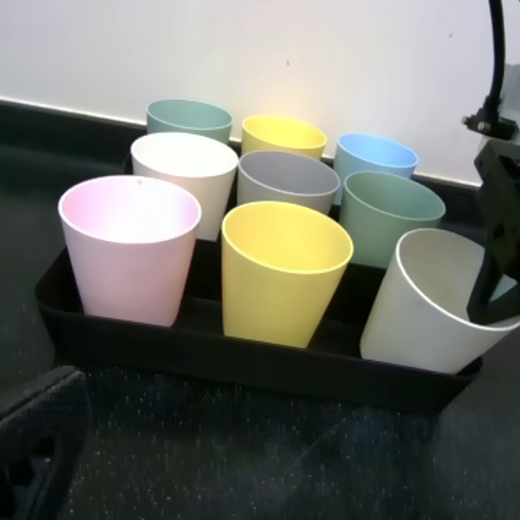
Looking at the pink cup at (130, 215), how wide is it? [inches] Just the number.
2.6

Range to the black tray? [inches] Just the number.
10.9

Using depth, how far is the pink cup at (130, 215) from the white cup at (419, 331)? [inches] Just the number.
7.4

